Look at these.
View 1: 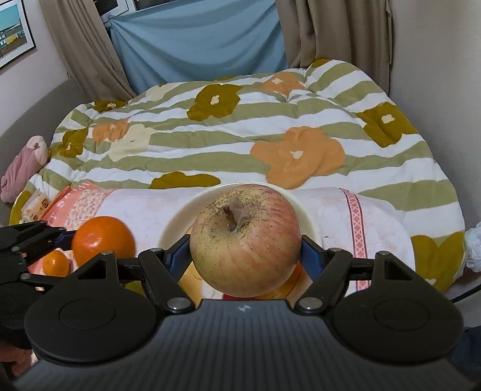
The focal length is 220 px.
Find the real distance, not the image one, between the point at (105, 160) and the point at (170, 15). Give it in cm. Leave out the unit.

100.3

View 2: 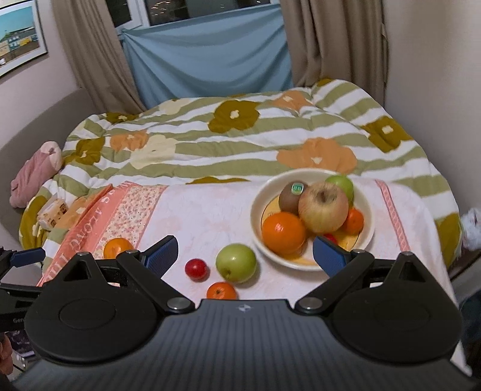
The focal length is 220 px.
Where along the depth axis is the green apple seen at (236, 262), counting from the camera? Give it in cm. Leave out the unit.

27.4

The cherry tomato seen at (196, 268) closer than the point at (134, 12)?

yep

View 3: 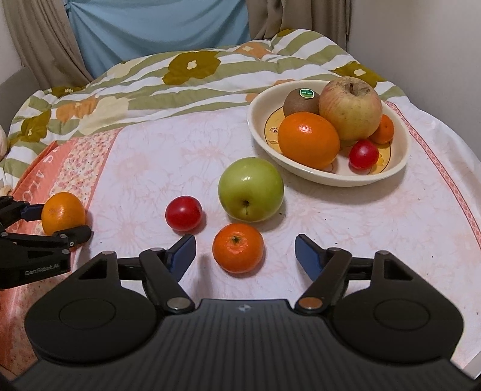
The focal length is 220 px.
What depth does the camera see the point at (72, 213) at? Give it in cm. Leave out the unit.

18.2

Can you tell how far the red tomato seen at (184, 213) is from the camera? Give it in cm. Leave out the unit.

18.5

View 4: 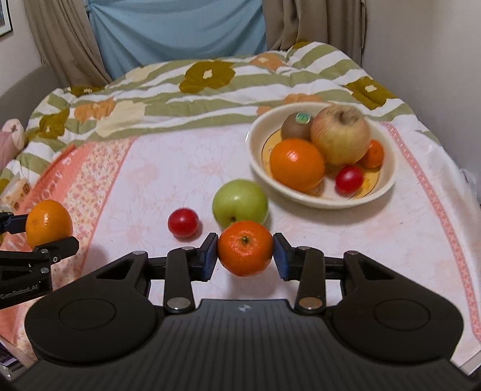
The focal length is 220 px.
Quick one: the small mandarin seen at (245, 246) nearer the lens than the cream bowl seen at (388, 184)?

yep

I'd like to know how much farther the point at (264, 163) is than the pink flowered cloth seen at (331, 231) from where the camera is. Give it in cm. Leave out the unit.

6.7

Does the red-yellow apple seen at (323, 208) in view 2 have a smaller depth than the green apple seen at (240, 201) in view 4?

nope

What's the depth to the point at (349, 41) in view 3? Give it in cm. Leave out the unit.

110.1

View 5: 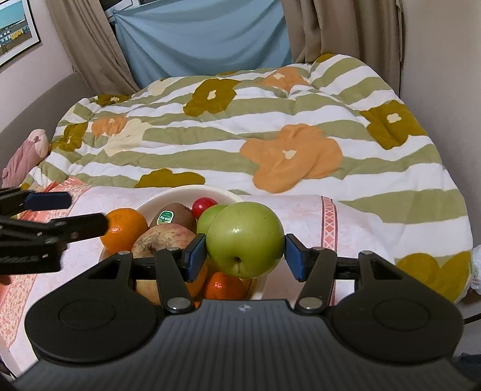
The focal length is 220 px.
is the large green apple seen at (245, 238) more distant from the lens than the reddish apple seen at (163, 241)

nope

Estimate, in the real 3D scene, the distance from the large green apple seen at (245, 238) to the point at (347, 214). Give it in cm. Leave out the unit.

17.0

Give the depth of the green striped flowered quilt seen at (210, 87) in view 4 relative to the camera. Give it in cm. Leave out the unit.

83.7

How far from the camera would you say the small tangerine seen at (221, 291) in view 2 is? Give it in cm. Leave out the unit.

26.1

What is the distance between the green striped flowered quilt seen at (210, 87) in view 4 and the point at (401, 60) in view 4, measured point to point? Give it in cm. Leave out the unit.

96.4

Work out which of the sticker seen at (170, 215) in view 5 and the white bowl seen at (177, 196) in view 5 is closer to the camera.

sticker

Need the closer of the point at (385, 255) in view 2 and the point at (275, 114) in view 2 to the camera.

point at (385, 255) in view 2

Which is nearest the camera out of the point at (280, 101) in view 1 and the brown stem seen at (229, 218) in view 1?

brown stem seen at (229, 218) in view 1

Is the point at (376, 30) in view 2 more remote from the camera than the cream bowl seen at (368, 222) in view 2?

yep

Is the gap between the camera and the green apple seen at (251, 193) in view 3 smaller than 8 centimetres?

nope

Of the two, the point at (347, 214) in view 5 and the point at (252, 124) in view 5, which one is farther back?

point at (252, 124) in view 5

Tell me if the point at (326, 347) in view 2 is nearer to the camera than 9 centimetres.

yep

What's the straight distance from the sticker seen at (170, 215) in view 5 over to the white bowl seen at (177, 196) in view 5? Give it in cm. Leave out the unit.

4.5

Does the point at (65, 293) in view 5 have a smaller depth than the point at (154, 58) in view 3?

yep

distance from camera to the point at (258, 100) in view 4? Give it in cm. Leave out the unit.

75.9

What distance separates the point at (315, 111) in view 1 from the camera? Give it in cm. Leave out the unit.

72.1

